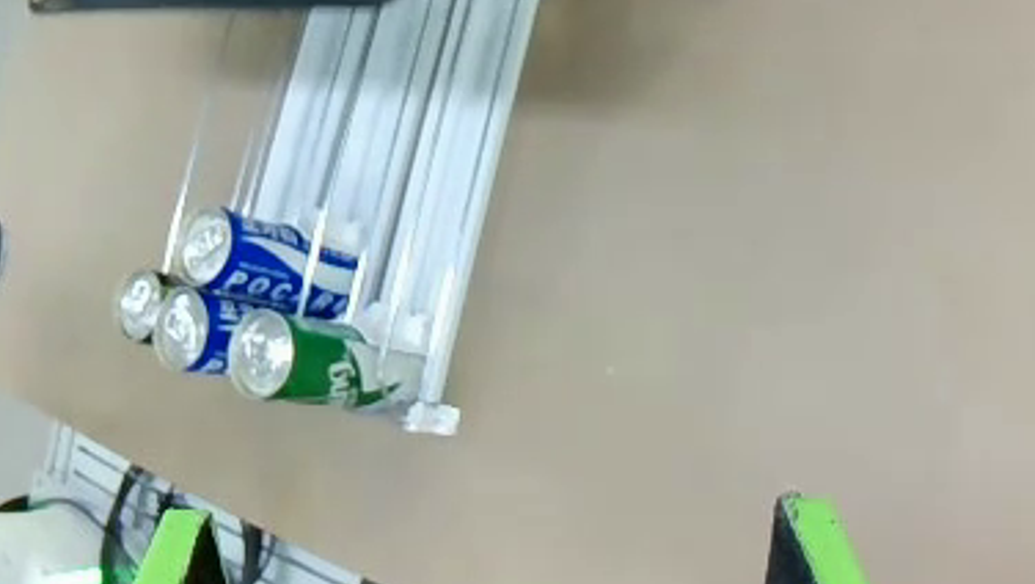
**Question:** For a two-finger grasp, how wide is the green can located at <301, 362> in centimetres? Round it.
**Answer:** About 5 centimetres.

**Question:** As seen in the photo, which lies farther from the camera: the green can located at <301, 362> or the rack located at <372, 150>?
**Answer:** The rack.

